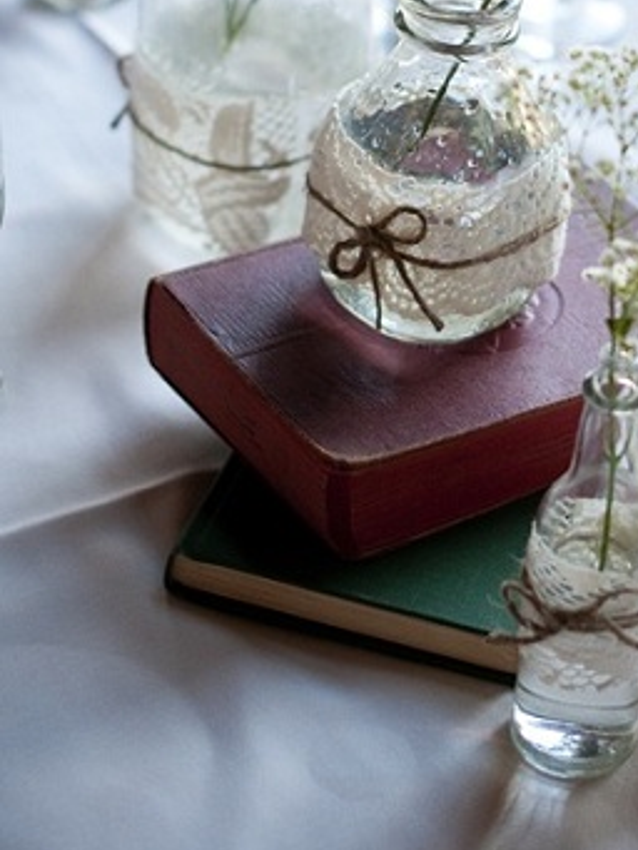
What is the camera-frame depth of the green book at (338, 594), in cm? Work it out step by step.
Opposite edges: (166, 566), (507, 615)
Real size parallel to the image plane ~ 15.1 cm
Size in the image = sqrt((507 - 166)**2 + (615 - 566)**2) = 345 px
Focal length ~ 2280 px
Distance from the camera = focal length * real size / size in the image = 2280 * 15.1 / 345 = 99.8 cm
